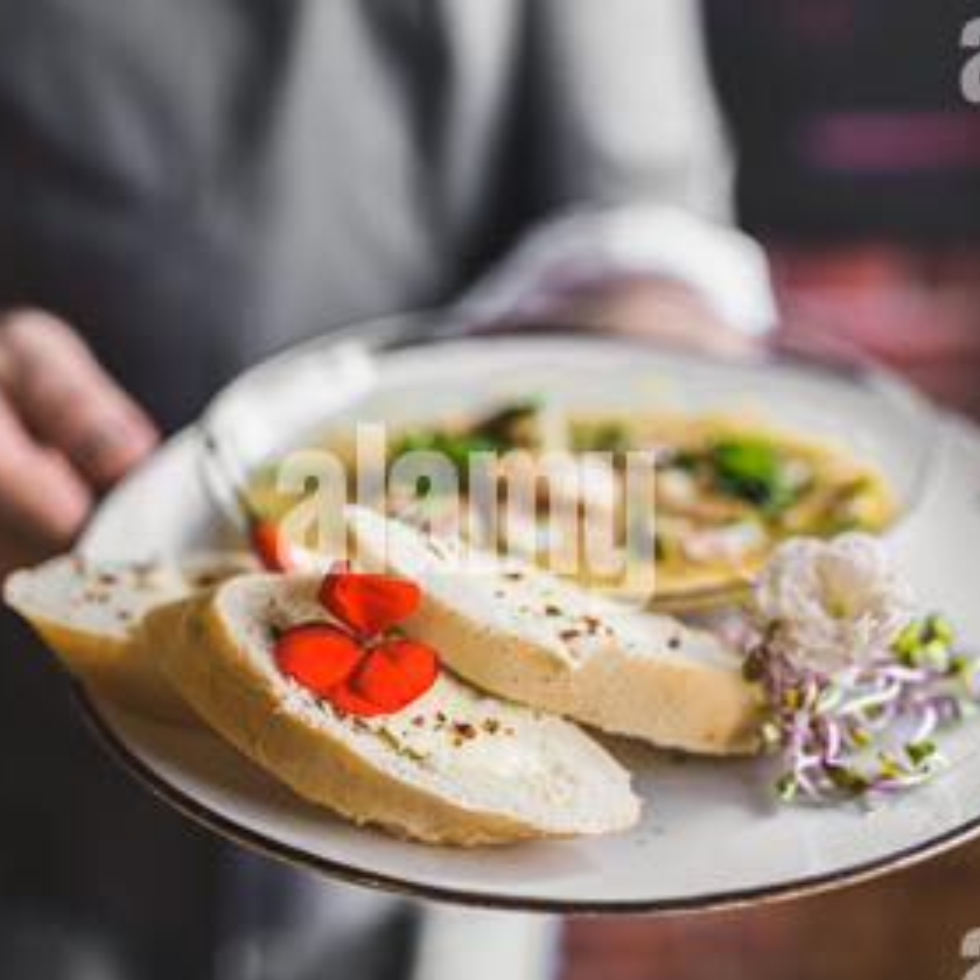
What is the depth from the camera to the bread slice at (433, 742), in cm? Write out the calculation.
Opposite edges: (171, 605), (599, 836)
Actual span parallel to the image plane ~ 16.4 cm
Apparent span = sqrt((599 - 171)**2 + (836 - 605)**2) = 486 px
Focal length ~ 1720 px
Depth = focal length * actual span / apparent span = 1720 * 16.4 / 486 = 58.0 cm
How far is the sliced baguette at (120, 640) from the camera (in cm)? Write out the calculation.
Opposite edges: (14, 573), (243, 572)
Actual span parallel to the image plane ~ 8.6 cm
Apparent span = sqrt((243 - 14)**2 + (573 - 572)**2) = 229 px
Depth = focal length * actual span / apparent span = 1720 * 8.6 / 229 = 64.6 cm
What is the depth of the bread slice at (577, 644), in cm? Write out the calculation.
Opposite edges: (358, 561), (760, 705)
Actual span parallel to the image plane ~ 15.0 cm
Apparent span = sqrt((760 - 358)**2 + (705 - 561)**2) = 427 px
Depth = focal length * actual span / apparent span = 1720 * 15.0 / 427 = 60.4 cm
